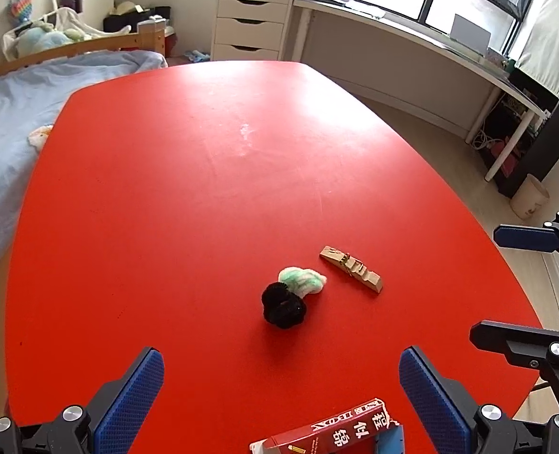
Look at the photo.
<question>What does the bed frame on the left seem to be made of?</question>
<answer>Wood, by the look of it</answer>
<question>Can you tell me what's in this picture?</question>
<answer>A few small items, including a fuzzy black ball, a pale green and white wad and a notched tan piece, lie on a shiny red table in a room with a bed, drawers and a desk, with gripper fingers at the edges.</answer>
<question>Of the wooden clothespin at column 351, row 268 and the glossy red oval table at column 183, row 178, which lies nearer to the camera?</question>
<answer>the wooden clothespin</answer>
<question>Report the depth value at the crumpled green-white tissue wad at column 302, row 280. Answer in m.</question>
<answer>0.203 metres</answer>
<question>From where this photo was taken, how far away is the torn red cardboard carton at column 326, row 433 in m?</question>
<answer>0.138 metres</answer>
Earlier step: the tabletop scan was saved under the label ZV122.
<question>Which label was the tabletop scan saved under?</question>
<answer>ZV122</answer>
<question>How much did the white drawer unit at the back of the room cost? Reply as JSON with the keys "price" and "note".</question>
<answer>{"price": null, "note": "The photo doesn't show what the drawer unit cost."}</answer>
